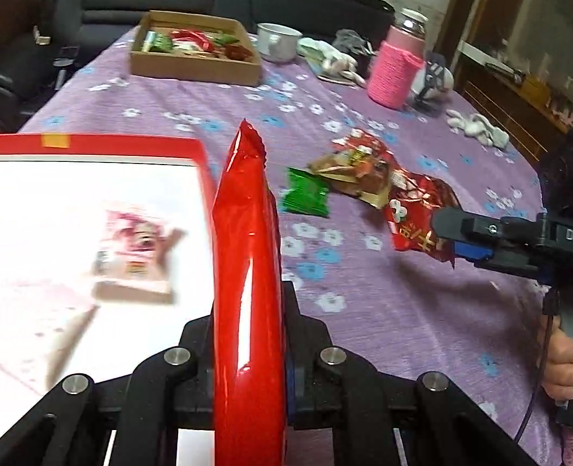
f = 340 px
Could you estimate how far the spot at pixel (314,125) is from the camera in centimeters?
43.5 cm.
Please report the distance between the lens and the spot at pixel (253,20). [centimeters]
134.4 cm.
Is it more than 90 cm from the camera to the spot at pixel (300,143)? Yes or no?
No.
